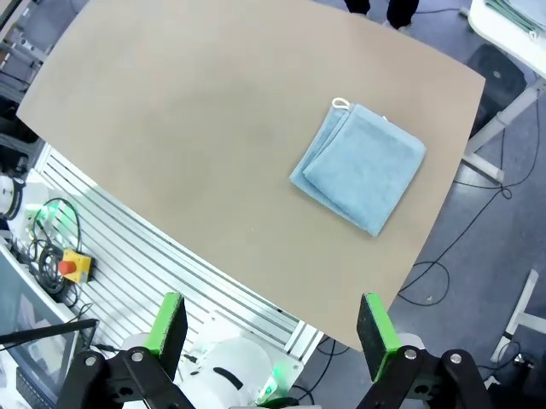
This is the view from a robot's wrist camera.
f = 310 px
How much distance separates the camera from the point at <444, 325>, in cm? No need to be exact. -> Approximately 122 centimeters.
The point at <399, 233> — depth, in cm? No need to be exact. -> Approximately 49 centimeters.
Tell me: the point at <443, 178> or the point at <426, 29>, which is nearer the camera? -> The point at <443, 178>.
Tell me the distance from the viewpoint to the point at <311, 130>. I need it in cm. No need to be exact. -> Approximately 55 centimeters.
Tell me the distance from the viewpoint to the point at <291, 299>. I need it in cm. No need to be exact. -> Approximately 51 centimeters.
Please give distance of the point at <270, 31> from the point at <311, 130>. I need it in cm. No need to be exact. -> Approximately 26 centimeters.
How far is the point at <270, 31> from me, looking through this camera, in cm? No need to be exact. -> Approximately 59 centimeters.
